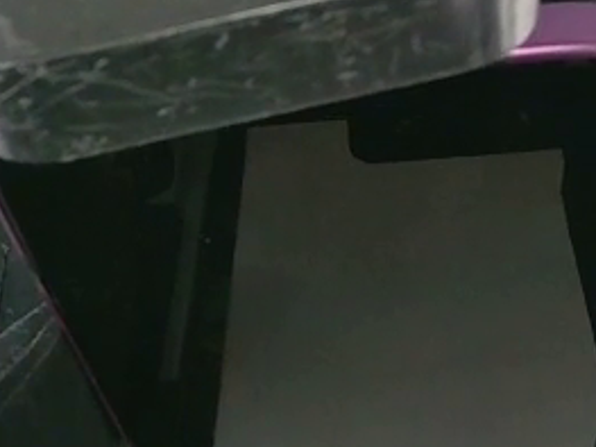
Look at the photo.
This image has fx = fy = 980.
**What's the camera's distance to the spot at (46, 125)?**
68 mm.

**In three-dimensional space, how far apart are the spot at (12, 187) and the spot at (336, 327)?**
41 mm.

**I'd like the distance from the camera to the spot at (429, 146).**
98 mm.

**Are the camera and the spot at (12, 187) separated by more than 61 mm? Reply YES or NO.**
YES.

